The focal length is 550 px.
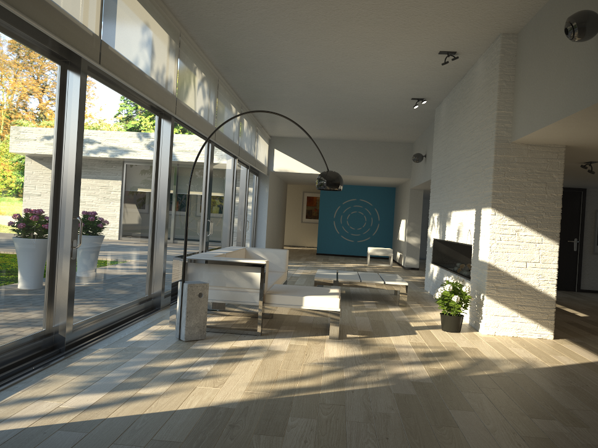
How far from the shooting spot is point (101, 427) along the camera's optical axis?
8.59 feet

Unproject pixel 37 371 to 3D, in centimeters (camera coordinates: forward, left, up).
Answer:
(341, 163, -92)

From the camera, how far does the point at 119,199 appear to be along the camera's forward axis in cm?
489

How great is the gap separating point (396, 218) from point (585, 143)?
10.5m

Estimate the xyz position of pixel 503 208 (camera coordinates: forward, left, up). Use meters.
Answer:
(5.53, -2.06, 0.15)

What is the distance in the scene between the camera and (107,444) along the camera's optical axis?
244cm

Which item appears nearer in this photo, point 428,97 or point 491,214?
point 491,214

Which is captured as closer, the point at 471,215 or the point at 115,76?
the point at 115,76

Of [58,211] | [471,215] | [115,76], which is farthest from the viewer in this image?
[471,215]

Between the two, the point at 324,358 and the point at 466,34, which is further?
the point at 466,34

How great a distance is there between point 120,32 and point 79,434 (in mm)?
3100

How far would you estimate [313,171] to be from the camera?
13.4m

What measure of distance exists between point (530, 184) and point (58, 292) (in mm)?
4451

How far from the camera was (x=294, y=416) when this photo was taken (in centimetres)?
292

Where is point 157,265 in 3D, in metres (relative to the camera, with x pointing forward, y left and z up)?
(5.83, 1.50, -0.44)

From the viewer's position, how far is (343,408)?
311cm

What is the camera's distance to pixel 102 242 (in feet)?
15.1

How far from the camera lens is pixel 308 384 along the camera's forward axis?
3.51 m

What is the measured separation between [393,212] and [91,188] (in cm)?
1312

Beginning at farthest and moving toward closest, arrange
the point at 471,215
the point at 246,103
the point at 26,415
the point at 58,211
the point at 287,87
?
the point at 246,103 → the point at 287,87 → the point at 471,215 → the point at 58,211 → the point at 26,415

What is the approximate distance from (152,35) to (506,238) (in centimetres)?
395

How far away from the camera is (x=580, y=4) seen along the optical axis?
4043mm

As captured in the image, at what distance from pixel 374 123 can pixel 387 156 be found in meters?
2.44
